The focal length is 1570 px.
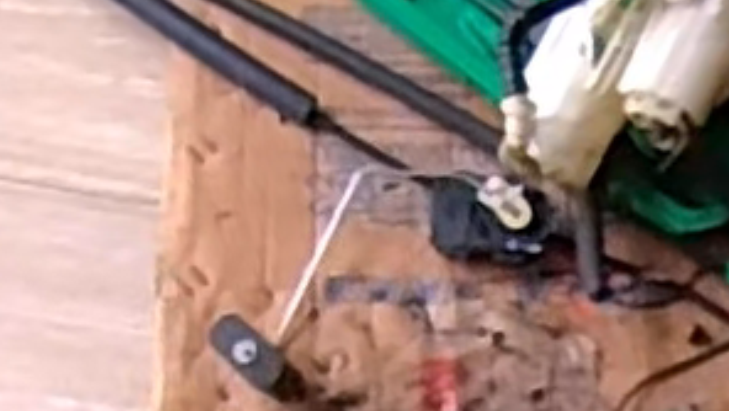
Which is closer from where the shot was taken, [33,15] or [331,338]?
[331,338]

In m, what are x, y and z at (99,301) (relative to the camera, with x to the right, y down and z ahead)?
(-0.129, 0.047, 0.760)

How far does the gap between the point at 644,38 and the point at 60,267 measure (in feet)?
0.989

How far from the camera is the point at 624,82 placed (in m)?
0.692

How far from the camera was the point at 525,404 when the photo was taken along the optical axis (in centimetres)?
72.9

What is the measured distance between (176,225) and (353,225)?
0.286 ft

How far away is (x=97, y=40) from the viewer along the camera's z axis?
823 millimetres

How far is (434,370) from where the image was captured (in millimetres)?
736

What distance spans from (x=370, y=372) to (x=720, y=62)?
0.212 m

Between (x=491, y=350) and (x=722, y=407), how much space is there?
0.108 meters

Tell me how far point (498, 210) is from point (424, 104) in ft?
0.258

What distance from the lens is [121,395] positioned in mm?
740

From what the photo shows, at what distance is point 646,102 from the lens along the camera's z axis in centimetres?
67.9

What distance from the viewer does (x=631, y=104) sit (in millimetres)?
685

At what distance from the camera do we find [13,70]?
2.695 ft

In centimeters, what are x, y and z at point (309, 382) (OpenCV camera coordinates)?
(-2.6, 8.3, 73.1)

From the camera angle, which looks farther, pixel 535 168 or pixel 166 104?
pixel 166 104

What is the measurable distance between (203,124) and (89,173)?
6.3 cm

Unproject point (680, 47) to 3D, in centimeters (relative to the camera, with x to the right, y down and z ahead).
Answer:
(13.7, -6.8, 68.5)

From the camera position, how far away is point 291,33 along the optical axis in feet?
2.638
